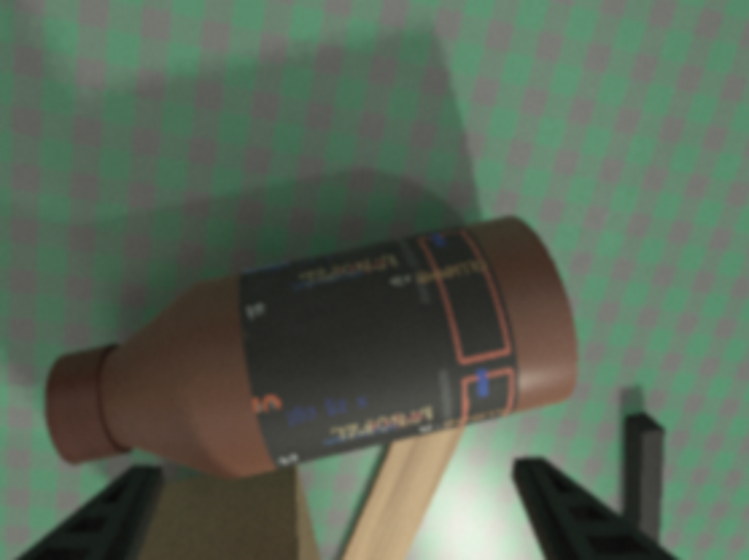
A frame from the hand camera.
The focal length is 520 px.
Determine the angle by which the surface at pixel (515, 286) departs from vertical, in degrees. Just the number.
50
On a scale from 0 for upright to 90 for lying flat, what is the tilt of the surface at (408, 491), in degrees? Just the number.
90
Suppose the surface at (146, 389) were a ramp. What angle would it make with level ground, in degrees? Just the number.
41
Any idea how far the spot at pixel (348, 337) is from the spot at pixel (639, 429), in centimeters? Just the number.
13.6
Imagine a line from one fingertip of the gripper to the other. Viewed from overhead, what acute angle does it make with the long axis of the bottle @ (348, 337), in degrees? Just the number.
10
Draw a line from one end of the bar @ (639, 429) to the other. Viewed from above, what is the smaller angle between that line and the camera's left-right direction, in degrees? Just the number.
82
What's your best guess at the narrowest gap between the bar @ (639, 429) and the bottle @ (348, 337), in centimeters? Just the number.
6.4
